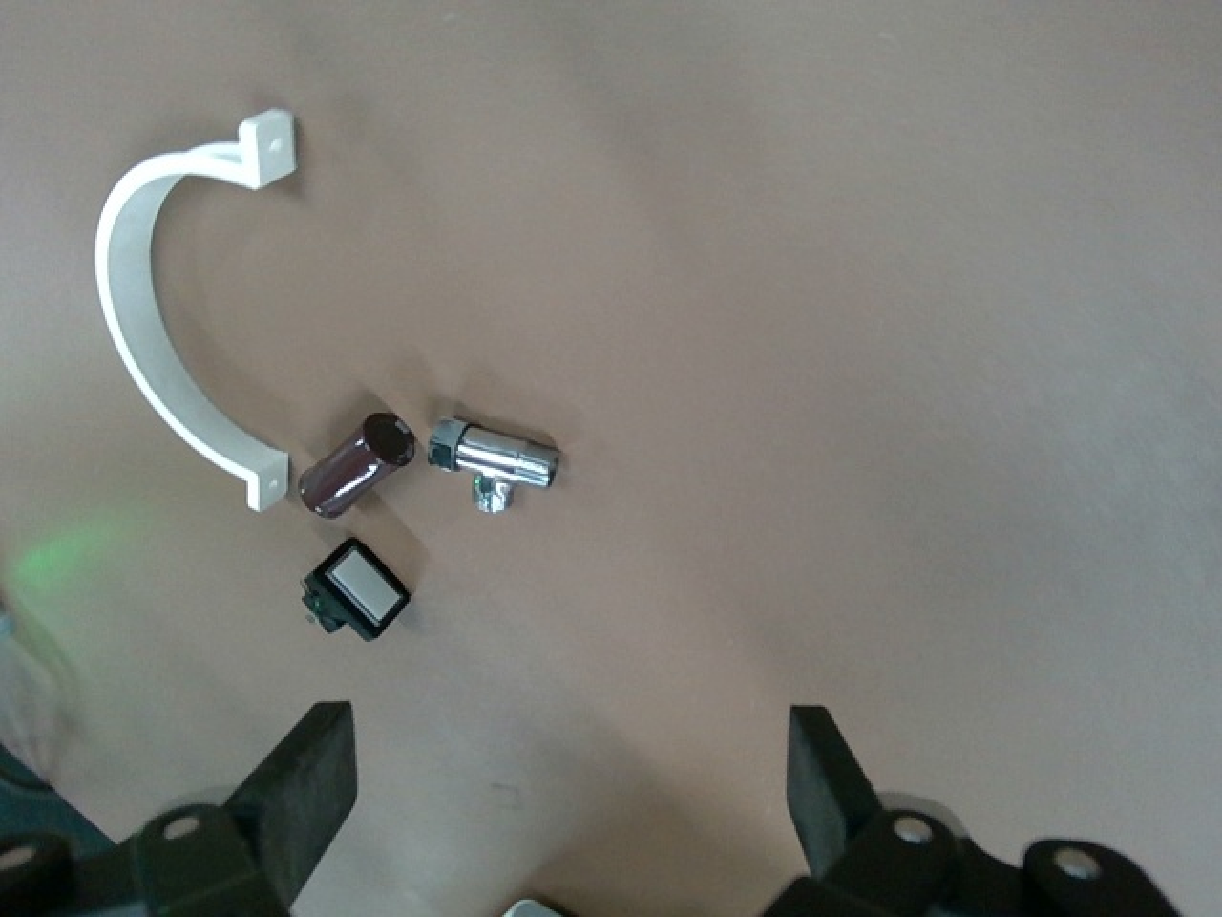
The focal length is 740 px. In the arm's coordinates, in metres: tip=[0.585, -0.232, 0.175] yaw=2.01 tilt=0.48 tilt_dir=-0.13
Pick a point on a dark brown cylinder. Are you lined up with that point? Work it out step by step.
Dark brown cylinder: at (358, 465)
Where the gripper would land: (705, 418)
Gap right in the image ≈ -0.161 m
Gap up in the image ≈ -0.030 m
Image right, in the arm's axes = (cos(yaw), sin(yaw)) = (cos(2.01), sin(2.01)) = (-0.425, 0.905)
Image up, in the arm's axes = (-sin(yaw), cos(yaw)) = (-0.905, -0.425)
Move = gap right × image right + gap up × image up = -0.161 × (-0.425, 0.905) + (-0.030) × (-0.905, -0.425) = (0.096, -0.133) m
New position = tip + move = (0.585, -0.232) + (0.096, -0.133) = (0.681, -0.365) m
Distance to move = √(0.096² + (-0.133)²) = 0.164 m
Lined up (within 0.02 m)? 0.164 ≥ 0.02, so no
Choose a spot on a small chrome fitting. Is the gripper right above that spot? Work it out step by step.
Small chrome fitting: at (493, 457)
Where the gripper would land: (705, 418)
Gap right in the image ≈ -0.093 m
Gap up in the image ≈ -0.022 m
Image right, in the arm's axes = (cos(yaw), sin(yaw)) = (cos(2.01), sin(2.01)) = (-0.425, 0.905)
Image up, in the arm's axes = (-sin(yaw), cos(yaw)) = (-0.905, -0.425)
Move = gap right × image right + gap up × image up = -0.093 × (-0.425, 0.905) + (-0.022) × (-0.905, -0.425) = (0.059, -0.075) m
New position = tip + move = (0.585, -0.232) + (0.059, -0.075) = (0.644, -0.307) m
Distance to move = √(0.059² + (-0.075)²) = 0.095 m
Lined up (within 0.02 m)? 0.095 ≥ 0.02, so no
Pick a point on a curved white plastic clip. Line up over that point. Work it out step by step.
Curved white plastic clip: at (155, 316)
Where the gripper would land: (705, 418)
Gap right in the image ≈ -0.283 m
Gap up in the image ≈ 0.028 m
Image right, in the arm's axes = (cos(yaw), sin(yaw)) = (cos(2.01), sin(2.01)) = (-0.425, 0.905)
Image up, in the arm's axes = (-sin(yaw), cos(yaw)) = (-0.905, -0.425)
Move = gap right × image right + gap up × image up = -0.283 × (-0.425, 0.905) + 0.028 × (-0.905, -0.425) = (0.095, -0.268) m
New position = tip + move = (0.585, -0.232) + (0.095, -0.268) = (0.680, -0.500) m
Distance to move = √(0.095² + (-0.268)²) = 0.284 m
Lined up before the move (within 0.02 m)? 0.284 ≥ 0.02, so no
